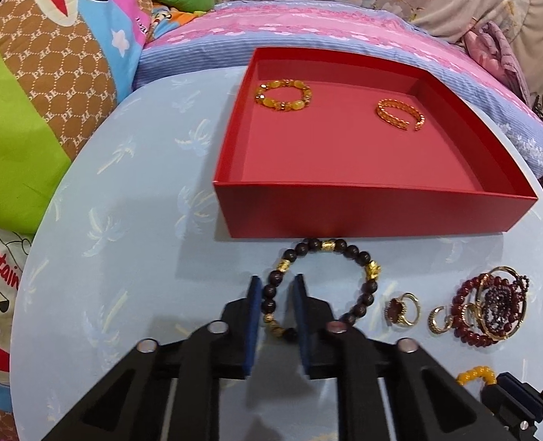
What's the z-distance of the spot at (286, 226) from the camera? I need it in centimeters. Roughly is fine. I'd say 13 centimeters.
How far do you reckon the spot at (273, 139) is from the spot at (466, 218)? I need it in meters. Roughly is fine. Close to 0.16 meters.
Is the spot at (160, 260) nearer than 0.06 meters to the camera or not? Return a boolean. false
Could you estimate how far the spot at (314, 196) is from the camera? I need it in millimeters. The spot at (314, 196) sits about 105 millimeters away.
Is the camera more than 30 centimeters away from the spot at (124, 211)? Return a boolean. false
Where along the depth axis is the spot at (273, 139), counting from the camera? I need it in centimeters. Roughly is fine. 19 centimeters or so.
